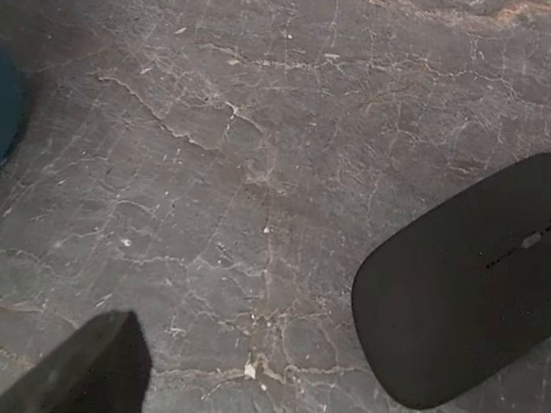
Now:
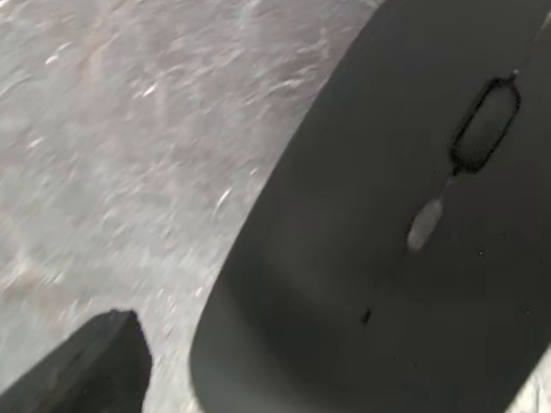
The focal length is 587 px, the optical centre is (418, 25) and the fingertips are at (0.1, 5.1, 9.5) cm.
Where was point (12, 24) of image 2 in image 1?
[335, 67]
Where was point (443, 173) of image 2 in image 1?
[544, 226]
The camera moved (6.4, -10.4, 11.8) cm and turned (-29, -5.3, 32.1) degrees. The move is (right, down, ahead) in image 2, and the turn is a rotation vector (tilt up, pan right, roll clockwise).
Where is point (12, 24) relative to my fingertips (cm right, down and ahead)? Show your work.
Match in image 1: (335, 67)
Lens distortion: small
With the camera's turn undone = (335, 67) rotated by (29, 5.3, -32.1) degrees = (335, -202)
Disparity in x = 335 - 12 = 323 px
Pixels from centre = 335 - 418 = -83 px
Depth = (focal length · move right - pixels from centre · move ahead) / disparity = (587 · 6.4 - (-83) · 11.8) / 323 = (3756.8 - (-979.4)) / 323 = 4736.2 / 323 = 14.7 cm
Right of the camera = (x - centre x) · depth / focal length = (12 - 418) · 14.7 / 587 = -10.2 cm
Down from the camera = (y - centre y) · depth / focal length = (24 - 25) · 14.7 / 587 = 0.0 cm
Offset = (right, down, depth) - fingertips = (-10.2, 0.0, 14.7) - (0.1, 5.1, 9.5) = (-10.3, -5.1, 5.2) cm
Between the fingers? no
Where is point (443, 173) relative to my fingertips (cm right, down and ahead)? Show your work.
Match in image 1: (544, 226)
Lens distortion: small
With the camera's turn undone = (544, 226) rotated by (29, 5.3, -32.1) degrees = (606, -178)
Disparity in y = -178 - 173 = -351 px
Pixels from centre = -178 - 25 = -203 px
Depth = (focal length · move down - pixels from centre · move ahead) / disparity = (587 · (-10.4) - (-203) · 11.8) / (-351) = (-6104.8 - (-2395.4)) / (-351) = -3709.4 / (-351) = 10.6 cm
Right of the camera ≈ 0.4 cm
Down from the camera ≈ 2.5 cm
Offset = (right, down, depth) - fingertips = (0.4, 2.5, 10.6) - (0.1, 5.1, 9.5) = (0.3, -2.6, 1.1) cm
Between the fingers? no
